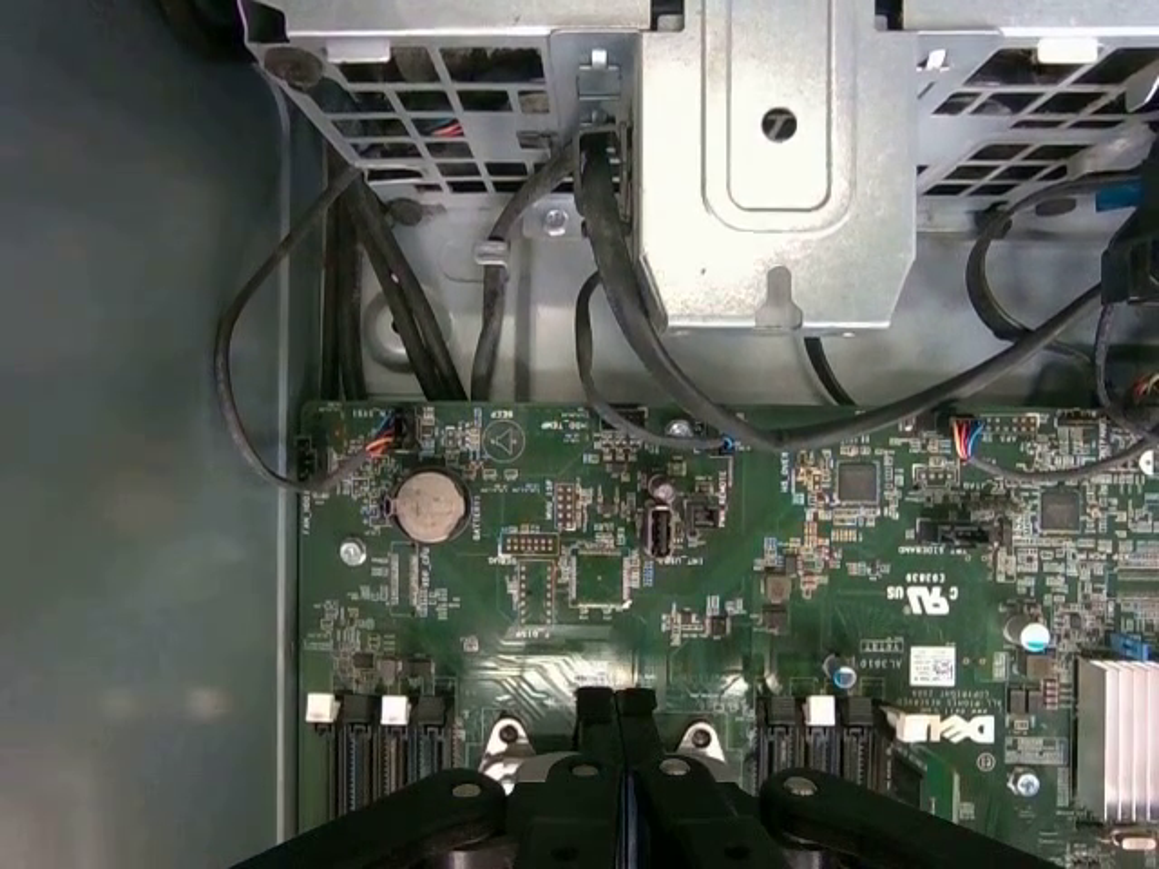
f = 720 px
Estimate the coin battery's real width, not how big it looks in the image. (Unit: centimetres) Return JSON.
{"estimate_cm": 2.3}
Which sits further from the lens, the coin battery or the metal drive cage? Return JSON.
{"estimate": "coin battery"}
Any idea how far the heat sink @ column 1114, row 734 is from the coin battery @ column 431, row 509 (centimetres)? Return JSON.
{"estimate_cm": 19.7}
